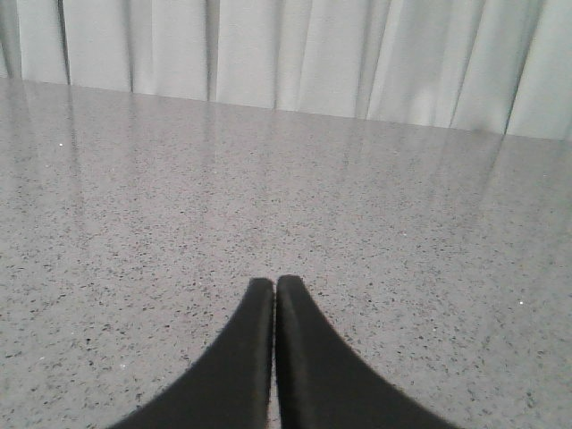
1. Please compare the surface at (90, 21) and the surface at (379, 174) and say which is nearer to the camera.
[a] the surface at (379, 174)
[b] the surface at (90, 21)
a
2. Depth of the surface at (29, 168) from the viewer?
[a] 203 millimetres
[b] 934 millimetres
[c] 435 millimetres
[d] 2004 millimetres
c
3. Depth-wise, the surface at (105, 337) or the surface at (330, 169): which comes first?
[a] the surface at (105, 337)
[b] the surface at (330, 169)
a
